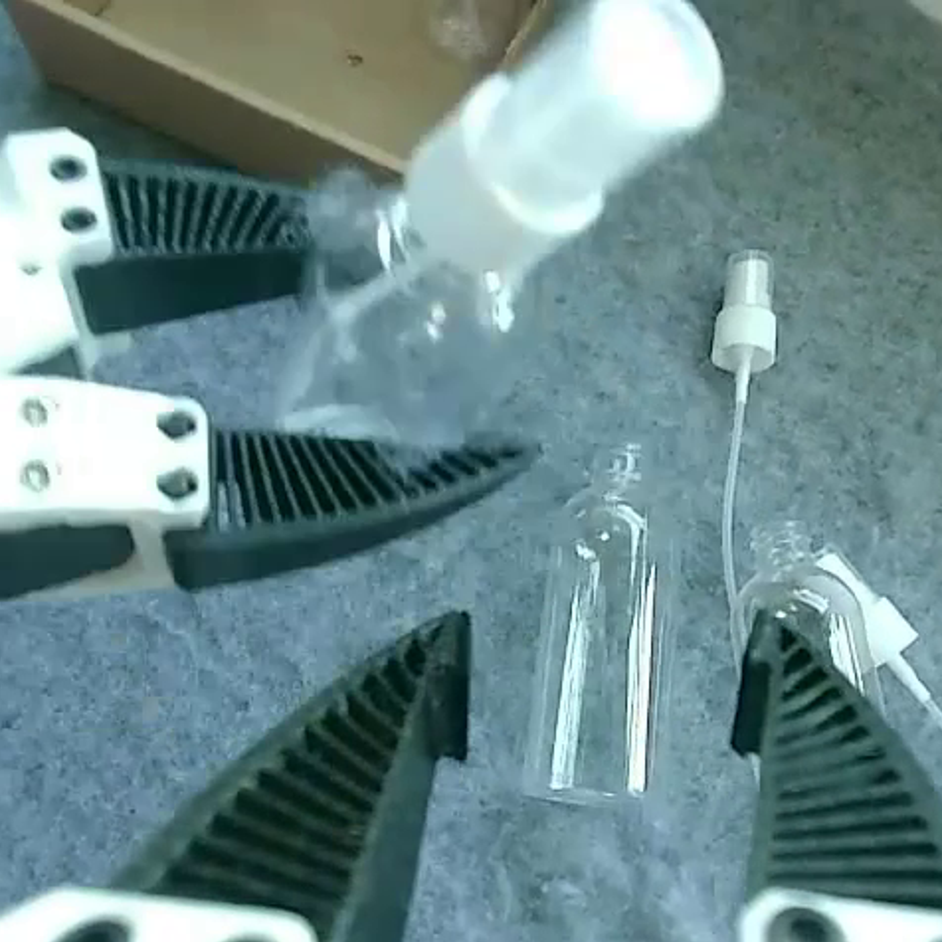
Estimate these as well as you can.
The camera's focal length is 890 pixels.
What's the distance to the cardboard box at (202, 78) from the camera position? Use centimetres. I'd say 28.8 centimetres.
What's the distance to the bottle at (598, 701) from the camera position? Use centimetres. I'd say 28.4 centimetres.
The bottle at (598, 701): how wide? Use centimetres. It's about 4.3 centimetres across.
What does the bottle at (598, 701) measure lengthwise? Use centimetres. I'd guess 12.0 centimetres.
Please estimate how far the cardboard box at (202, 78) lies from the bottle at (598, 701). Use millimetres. It comes to 237 millimetres.
